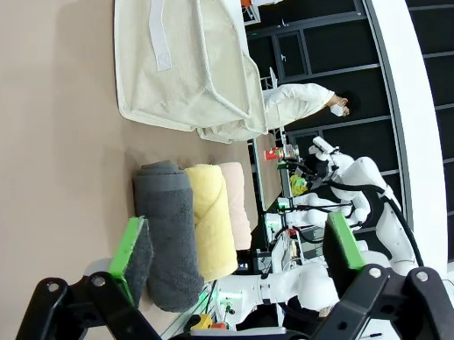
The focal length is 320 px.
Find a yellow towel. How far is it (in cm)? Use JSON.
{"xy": [212, 223], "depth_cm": 56.2}
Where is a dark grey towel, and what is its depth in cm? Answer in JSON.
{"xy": [164, 199], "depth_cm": 39.4}
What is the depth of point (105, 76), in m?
0.399
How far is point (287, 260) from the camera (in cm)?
286.3
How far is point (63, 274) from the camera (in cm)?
26.1
